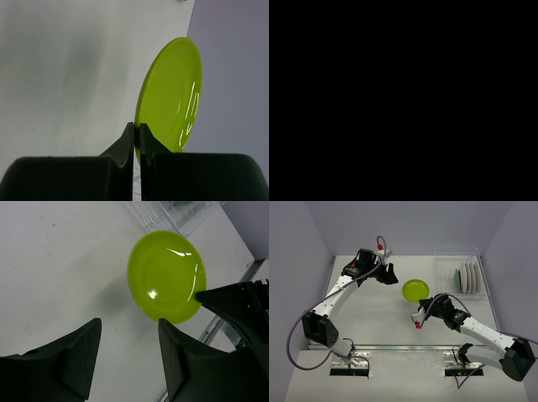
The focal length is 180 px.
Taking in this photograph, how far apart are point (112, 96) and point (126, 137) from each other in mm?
275

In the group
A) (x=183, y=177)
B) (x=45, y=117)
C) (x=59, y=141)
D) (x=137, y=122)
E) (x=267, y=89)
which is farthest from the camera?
(x=267, y=89)

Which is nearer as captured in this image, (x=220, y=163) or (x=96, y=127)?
(x=220, y=163)

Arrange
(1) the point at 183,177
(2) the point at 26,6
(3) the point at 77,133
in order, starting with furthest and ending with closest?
(3) the point at 77,133 → (2) the point at 26,6 → (1) the point at 183,177

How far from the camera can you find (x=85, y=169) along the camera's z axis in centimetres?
3.3

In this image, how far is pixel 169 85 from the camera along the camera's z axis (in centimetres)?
19.3

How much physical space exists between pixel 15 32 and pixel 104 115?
0.211 m

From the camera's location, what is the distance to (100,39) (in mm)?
315

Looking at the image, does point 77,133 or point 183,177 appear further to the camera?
point 77,133

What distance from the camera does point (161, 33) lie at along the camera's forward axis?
0.494m

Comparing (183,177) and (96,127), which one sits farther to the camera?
(96,127)

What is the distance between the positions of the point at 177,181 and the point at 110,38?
13.24 inches

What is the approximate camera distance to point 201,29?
24.70 inches

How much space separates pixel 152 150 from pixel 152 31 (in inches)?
16.54

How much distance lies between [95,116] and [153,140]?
26.2 cm

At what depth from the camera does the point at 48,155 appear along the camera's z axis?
0.279 metres

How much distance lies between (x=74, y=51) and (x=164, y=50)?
17.3 centimetres

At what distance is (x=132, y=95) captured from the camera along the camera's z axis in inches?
17.37

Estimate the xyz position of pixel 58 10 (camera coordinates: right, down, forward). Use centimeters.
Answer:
(-10.5, -12.5, 24.2)

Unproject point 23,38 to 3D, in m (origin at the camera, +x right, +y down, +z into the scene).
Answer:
(-0.136, -0.076, 0.214)

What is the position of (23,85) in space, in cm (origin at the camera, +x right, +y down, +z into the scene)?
(-14.3, -1.9, 22.6)

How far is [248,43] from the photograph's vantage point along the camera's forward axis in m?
0.545

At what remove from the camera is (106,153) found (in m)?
0.084
